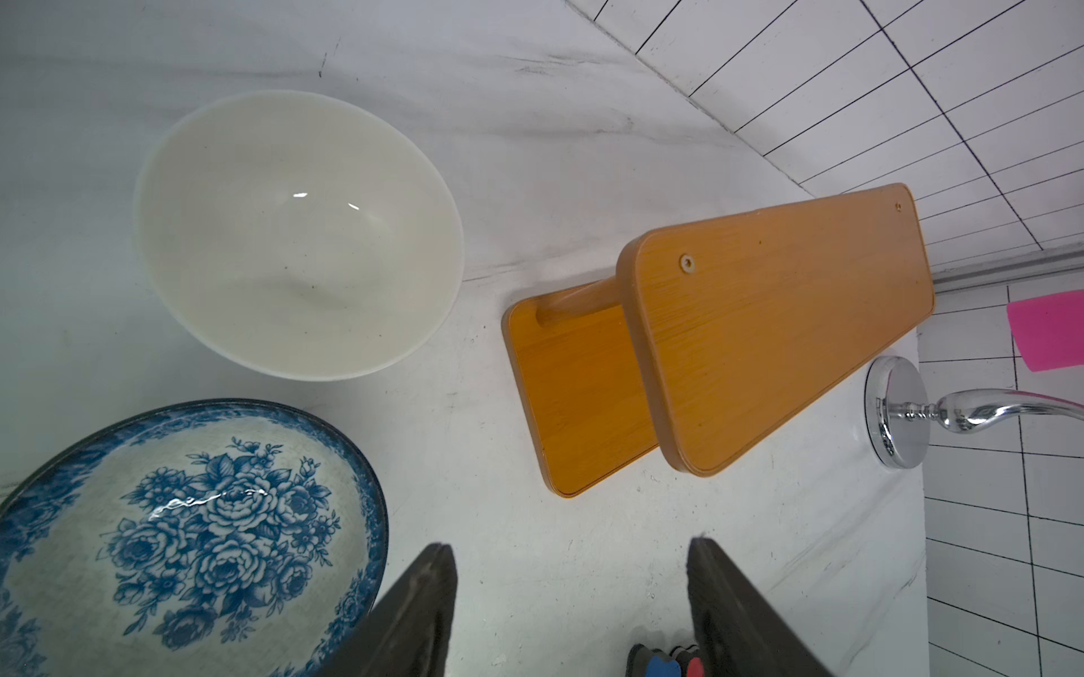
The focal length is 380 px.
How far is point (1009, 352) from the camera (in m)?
0.577
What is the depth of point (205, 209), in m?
0.162
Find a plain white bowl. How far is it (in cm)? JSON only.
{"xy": [299, 229], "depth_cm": 20.9}
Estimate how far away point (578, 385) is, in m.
0.283
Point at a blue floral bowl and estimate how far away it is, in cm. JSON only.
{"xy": [193, 541], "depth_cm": 17.0}
